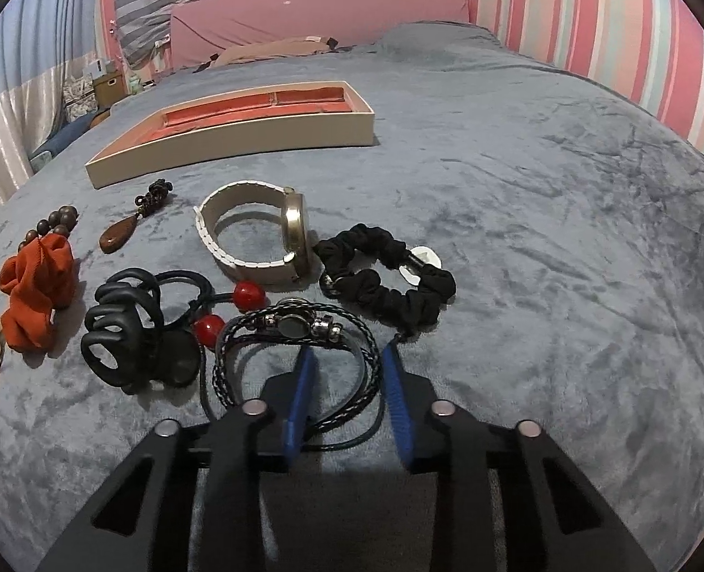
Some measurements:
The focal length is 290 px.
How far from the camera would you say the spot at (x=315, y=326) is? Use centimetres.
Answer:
Approximately 12.8 cm.
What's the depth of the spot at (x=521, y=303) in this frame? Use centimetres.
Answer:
Approximately 14.6 cm.
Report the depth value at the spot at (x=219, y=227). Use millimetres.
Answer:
Approximately 177 mm.
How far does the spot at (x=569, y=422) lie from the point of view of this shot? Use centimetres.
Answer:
Approximately 9.7 cm.
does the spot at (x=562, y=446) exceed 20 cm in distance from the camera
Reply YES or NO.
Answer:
NO.
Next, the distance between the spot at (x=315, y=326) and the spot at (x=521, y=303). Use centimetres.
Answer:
Approximately 11.3 cm.
